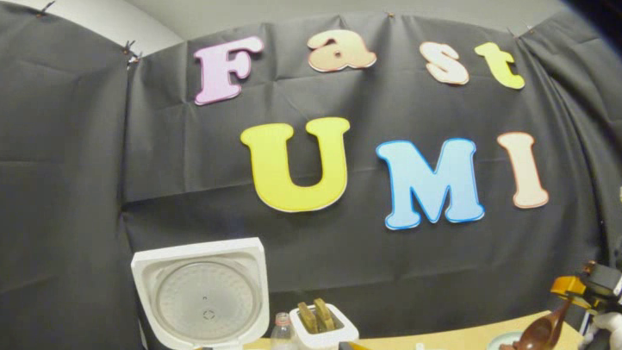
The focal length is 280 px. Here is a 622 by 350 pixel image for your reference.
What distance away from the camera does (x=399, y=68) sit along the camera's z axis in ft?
3.113

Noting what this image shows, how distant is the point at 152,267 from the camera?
16.13 inches

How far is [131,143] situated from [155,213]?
1.275ft

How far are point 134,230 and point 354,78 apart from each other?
1.078 m

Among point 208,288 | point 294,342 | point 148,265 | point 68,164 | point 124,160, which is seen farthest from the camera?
point 124,160

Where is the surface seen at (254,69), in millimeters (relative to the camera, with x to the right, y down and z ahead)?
(-210, -504, 1044)

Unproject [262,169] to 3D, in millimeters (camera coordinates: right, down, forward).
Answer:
(-164, -24, 925)

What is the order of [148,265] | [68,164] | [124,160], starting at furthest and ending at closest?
[124,160], [68,164], [148,265]

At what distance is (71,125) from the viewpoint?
2.412ft

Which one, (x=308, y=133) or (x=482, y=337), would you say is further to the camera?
(x=308, y=133)

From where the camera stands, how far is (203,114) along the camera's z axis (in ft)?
3.318

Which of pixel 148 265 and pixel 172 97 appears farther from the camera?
pixel 172 97

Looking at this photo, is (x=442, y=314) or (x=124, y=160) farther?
(x=124, y=160)

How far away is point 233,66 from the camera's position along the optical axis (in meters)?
1.060

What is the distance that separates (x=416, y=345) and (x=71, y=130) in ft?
4.637

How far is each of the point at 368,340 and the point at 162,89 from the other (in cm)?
138.4

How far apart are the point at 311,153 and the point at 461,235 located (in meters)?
0.601

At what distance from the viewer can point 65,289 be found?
1.744 feet

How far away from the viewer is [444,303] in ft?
2.574

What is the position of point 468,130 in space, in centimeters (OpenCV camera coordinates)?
(57.3, -21.2, 88.0)

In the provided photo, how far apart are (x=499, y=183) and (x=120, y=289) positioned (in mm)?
1477

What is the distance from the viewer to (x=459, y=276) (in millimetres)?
793

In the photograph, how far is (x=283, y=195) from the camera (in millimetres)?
904
